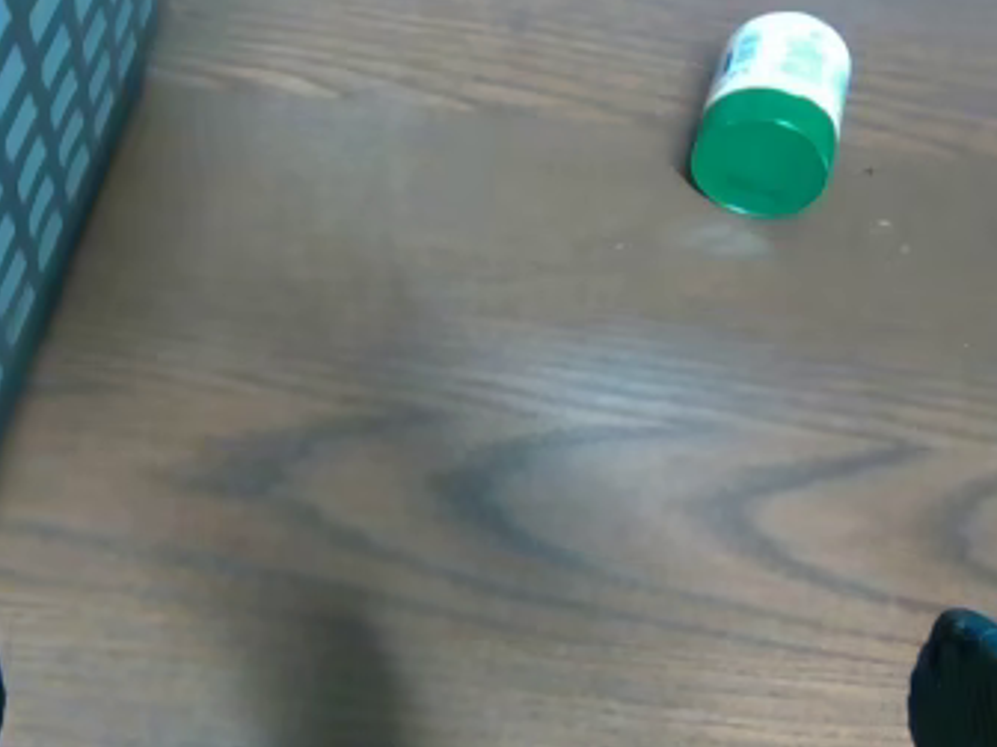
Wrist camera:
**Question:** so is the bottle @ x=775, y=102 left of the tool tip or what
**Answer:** No.

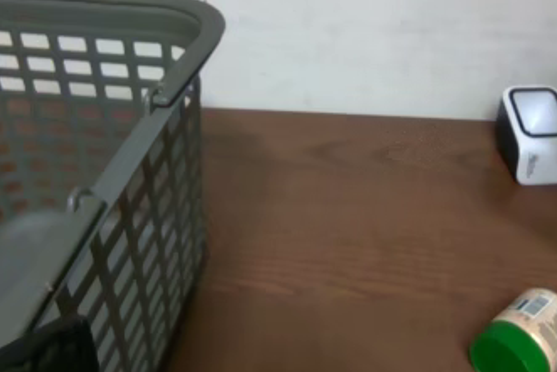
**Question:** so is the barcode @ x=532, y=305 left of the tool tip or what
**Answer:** No.

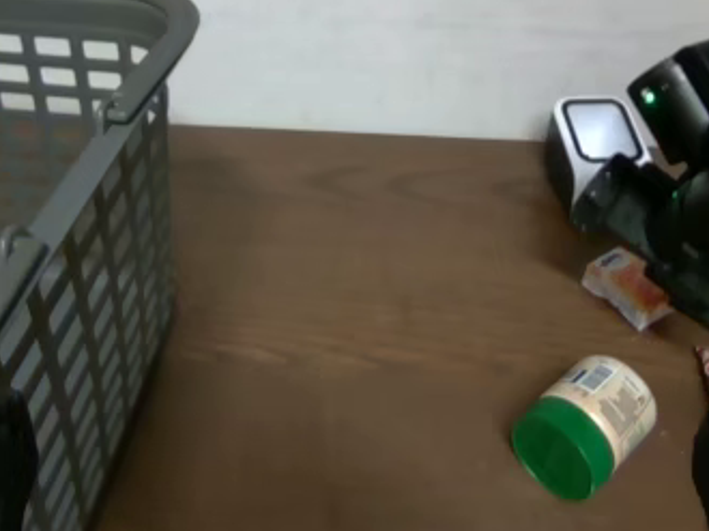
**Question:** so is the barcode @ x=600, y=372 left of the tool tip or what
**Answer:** No.

